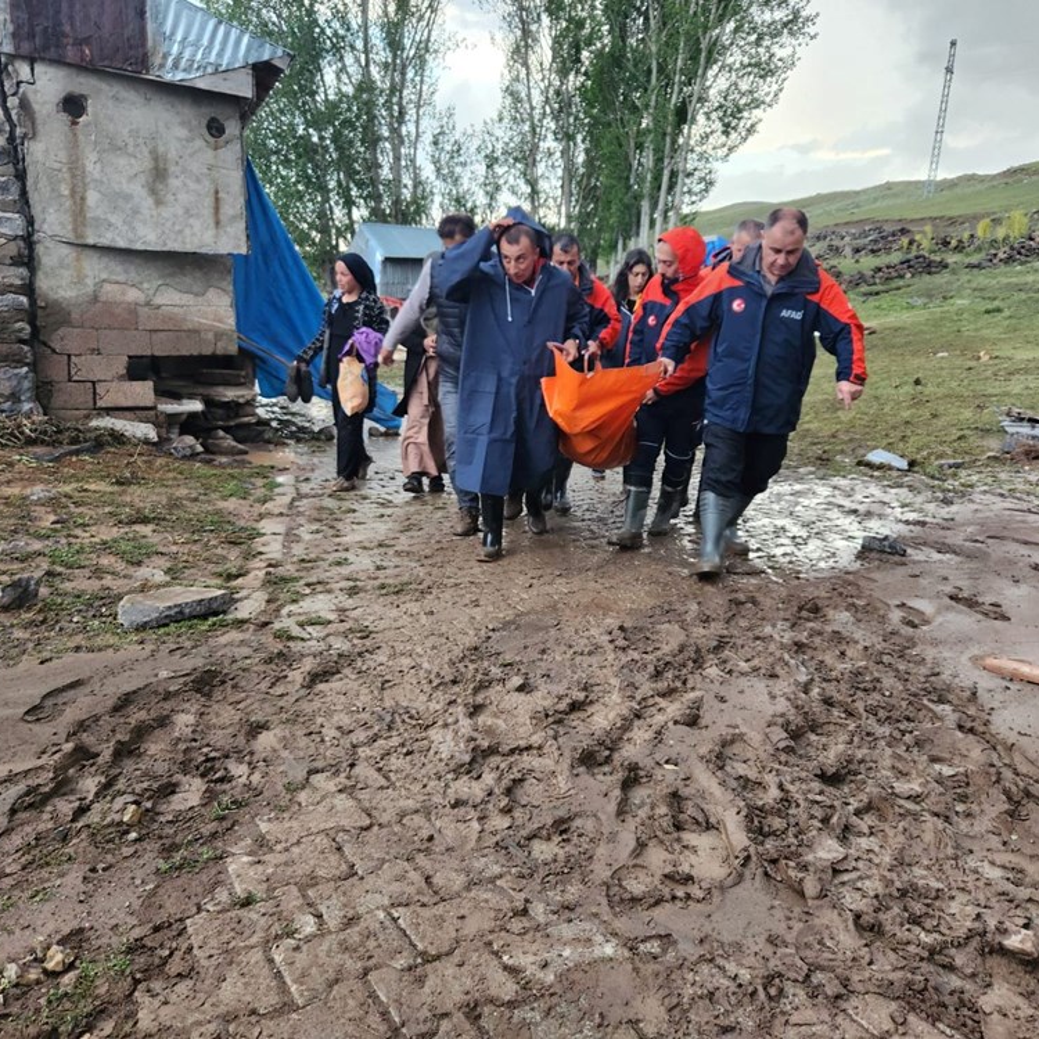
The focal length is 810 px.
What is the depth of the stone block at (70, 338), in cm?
639.5
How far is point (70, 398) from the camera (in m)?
6.465
